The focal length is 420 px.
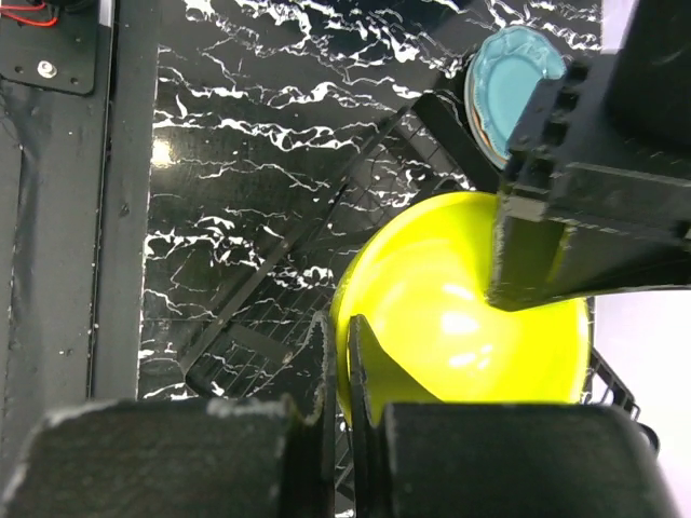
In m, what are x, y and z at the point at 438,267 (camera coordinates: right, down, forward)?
(0.038, 0.001, 0.181)

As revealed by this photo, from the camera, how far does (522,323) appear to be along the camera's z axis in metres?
0.19

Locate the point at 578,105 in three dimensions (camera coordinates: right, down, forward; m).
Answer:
(0.069, -0.048, 0.127)

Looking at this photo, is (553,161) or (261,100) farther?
(261,100)

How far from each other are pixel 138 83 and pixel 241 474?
0.47 meters

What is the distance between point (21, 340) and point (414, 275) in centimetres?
36.8

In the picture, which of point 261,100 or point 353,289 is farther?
point 261,100

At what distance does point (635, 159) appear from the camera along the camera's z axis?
10.6cm

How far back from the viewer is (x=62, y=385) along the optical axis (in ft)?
1.24

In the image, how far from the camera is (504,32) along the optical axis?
56.5cm

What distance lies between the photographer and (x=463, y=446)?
0.03m

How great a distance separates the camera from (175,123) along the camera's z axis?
16.66 inches

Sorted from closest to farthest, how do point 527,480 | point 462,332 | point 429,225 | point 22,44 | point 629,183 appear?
point 527,480 < point 629,183 < point 429,225 < point 462,332 < point 22,44

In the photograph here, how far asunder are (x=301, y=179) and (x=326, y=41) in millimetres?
170

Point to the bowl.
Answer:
(454, 313)

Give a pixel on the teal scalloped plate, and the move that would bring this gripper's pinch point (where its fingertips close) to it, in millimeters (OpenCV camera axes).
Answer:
(507, 86), offset (225, -269, 442)

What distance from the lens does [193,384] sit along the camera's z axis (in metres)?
0.43

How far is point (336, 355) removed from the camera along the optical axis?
3.96 inches

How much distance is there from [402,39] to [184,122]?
303 mm
